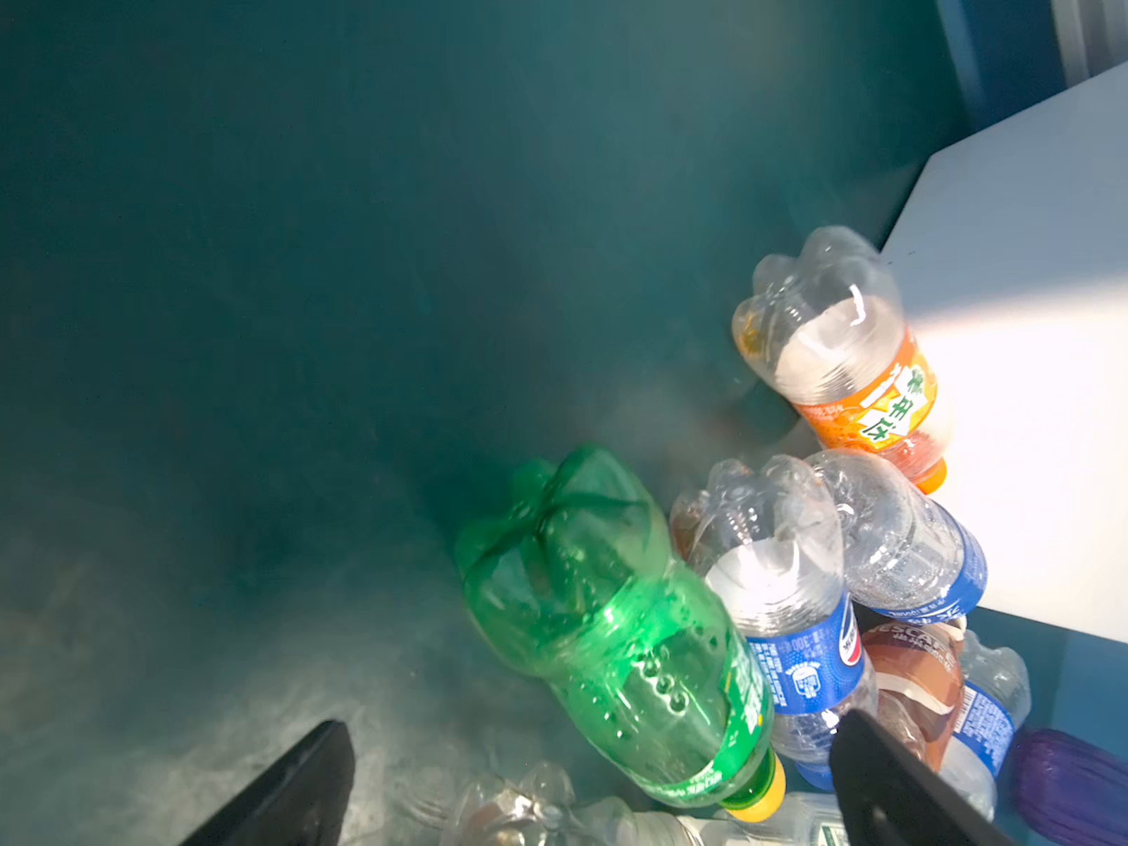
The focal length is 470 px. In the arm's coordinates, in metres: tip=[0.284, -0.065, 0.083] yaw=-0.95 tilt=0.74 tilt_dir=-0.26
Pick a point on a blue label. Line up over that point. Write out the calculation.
Blue label: at (810, 662)
Where the gripper would land: (514, 661)
Offset right in the image ≈ 0.112 m
Offset up in the image ≈ -0.024 m
Image right, in the arm's axes = (cos(yaw), sin(yaw)) = (cos(-0.95), sin(-0.95)) = (0.582, -0.813)
Image up, in the arm's axes = (-sin(yaw), cos(yaw)) = (0.813, 0.582)
Move = offset right × image right + offset up × image up = 0.112 × (0.582, -0.813) + (-0.024) × (0.813, 0.582) = (0.046, -0.105) m
New position = tip + move = (0.284, -0.065) + (0.046, -0.105) = (0.330, -0.170) m
Distance to move = √(0.046² + (-0.105)²) = 0.115 m
Lined up to begin with (within 0.02 m)? 0.115 ≥ 0.02, so no
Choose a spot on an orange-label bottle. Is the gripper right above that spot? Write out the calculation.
Orange-label bottle: at (880, 412)
Where the gripper would land: (514, 661)
Offset right in the image ≈ 0.165 m
Offset up in the image ≈ 0.062 m
Image right, in the arm's axes = (cos(yaw), sin(yaw)) = (cos(-0.95), sin(-0.95)) = (0.582, -0.813)
Image up, in the arm's axes = (-sin(yaw), cos(yaw)) = (0.813, 0.582)
Move = offset right × image right + offset up × image up = 0.165 × (0.582, -0.813) + 0.062 × (0.813, 0.582) = (0.146, -0.098) m
New position = tip + move = (0.284, -0.065) + (0.146, -0.098) = (0.430, -0.163) m
Distance to move = √(0.146² + (-0.098)²) = 0.176 m
Lined up (within 0.02 m)? 0.176 ≥ 0.02, so no
